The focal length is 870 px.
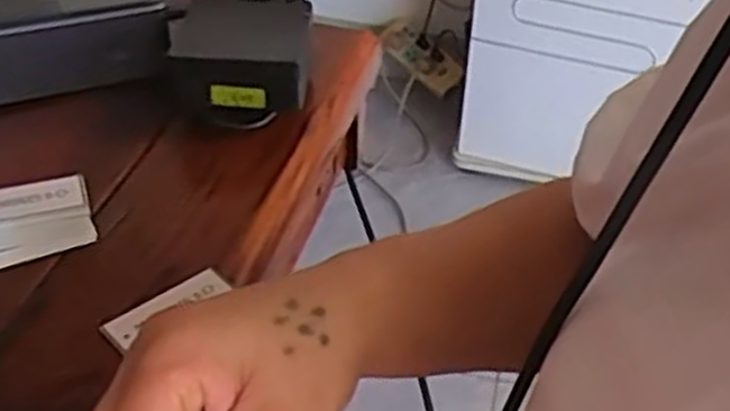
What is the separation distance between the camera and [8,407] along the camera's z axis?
13.81 inches

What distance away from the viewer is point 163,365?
10.55 inches

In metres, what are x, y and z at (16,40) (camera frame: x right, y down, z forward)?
(-0.188, -0.090, 0.495)

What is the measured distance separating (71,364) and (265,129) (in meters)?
0.187

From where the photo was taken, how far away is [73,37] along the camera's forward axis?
509mm

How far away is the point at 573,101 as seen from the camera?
1503 millimetres

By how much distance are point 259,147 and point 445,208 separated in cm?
117.7

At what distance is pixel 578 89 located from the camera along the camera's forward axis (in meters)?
1.487

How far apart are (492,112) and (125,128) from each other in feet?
3.778

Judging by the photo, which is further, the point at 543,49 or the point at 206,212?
the point at 543,49

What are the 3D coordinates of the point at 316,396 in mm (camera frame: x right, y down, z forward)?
(-15, 61, 283)

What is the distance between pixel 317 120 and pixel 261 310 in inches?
9.83

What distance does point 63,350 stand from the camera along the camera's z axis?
0.379m

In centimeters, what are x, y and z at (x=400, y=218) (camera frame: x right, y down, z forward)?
(6.6, 2.2, 154.4)

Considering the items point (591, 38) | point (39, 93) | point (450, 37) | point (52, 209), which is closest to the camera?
point (52, 209)

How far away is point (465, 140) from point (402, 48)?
0.953 feet

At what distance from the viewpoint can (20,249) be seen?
418mm

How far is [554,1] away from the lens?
1.420 m

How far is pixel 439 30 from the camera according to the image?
1818 mm

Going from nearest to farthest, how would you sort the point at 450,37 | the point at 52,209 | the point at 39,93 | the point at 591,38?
the point at 52,209
the point at 39,93
the point at 591,38
the point at 450,37

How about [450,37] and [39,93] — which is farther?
[450,37]

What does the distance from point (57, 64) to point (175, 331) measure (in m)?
0.290

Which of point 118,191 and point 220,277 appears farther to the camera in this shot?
point 118,191
